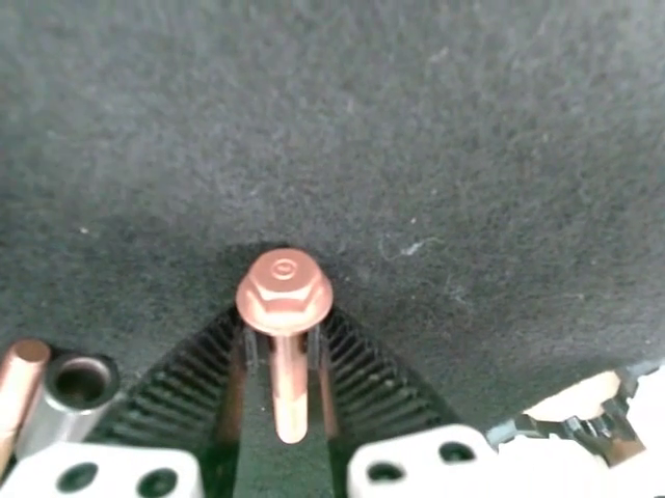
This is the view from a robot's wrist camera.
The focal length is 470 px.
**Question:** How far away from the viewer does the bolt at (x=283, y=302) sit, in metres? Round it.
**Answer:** 0.11m

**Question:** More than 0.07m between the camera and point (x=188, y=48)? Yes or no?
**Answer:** yes

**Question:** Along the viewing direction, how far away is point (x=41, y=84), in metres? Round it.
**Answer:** 0.09m

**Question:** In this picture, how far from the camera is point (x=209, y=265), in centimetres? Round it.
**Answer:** 12cm

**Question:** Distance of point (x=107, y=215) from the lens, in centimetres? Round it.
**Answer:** 11cm

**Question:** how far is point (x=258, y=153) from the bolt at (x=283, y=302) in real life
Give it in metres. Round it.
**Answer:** 0.03m

